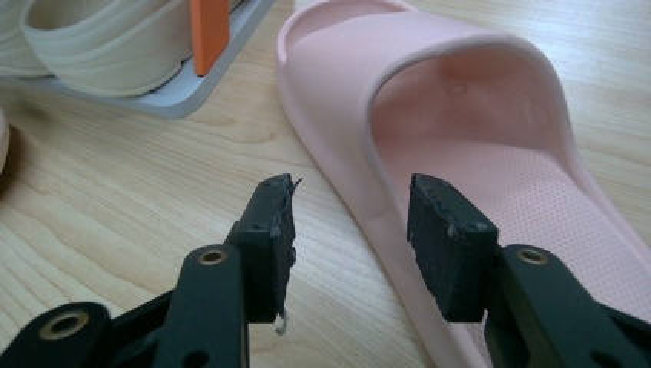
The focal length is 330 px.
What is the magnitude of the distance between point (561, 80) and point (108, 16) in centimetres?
27.0

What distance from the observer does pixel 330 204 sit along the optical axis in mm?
181

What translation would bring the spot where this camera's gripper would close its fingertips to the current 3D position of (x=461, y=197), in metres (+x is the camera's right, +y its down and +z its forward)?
(0.026, -0.003, -0.026)

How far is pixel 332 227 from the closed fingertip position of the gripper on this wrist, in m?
0.064

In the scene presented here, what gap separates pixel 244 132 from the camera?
0.705ft

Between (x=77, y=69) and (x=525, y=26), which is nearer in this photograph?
(x=77, y=69)

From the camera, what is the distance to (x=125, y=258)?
184mm

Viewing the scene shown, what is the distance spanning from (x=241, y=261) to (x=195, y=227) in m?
0.128

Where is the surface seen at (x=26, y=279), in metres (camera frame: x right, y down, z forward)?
(-0.167, 0.054, 0.186)

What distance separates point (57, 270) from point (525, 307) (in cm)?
22.7

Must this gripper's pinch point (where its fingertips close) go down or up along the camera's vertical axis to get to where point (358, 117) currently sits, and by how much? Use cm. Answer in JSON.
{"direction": "up", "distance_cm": 3.0}

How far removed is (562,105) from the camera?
0.450 ft

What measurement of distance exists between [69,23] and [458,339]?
28.2 centimetres

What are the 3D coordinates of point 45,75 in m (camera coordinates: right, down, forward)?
(-0.210, -0.081, 0.248)

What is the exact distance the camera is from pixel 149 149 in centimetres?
22.0

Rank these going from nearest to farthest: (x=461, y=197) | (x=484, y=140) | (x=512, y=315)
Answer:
(x=512, y=315)
(x=461, y=197)
(x=484, y=140)

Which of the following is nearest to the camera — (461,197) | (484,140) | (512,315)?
(512,315)

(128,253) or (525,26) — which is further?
(525,26)

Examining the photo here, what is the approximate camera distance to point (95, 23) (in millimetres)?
188

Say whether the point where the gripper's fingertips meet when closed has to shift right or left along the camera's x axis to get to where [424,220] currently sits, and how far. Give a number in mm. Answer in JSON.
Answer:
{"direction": "right", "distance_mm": 18}

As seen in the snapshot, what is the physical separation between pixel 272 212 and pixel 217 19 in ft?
0.642

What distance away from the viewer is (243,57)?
0.252 metres

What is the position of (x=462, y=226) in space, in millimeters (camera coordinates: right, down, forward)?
(30, 9, 72)

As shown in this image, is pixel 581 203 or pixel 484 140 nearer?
pixel 581 203

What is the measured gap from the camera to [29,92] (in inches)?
10.65

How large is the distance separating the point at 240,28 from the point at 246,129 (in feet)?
0.302

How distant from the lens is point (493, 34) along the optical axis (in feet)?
0.379
